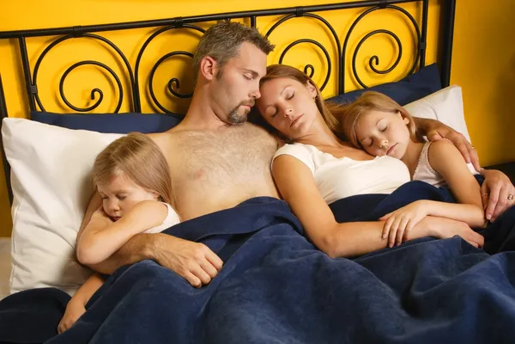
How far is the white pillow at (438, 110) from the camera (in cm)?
208.4
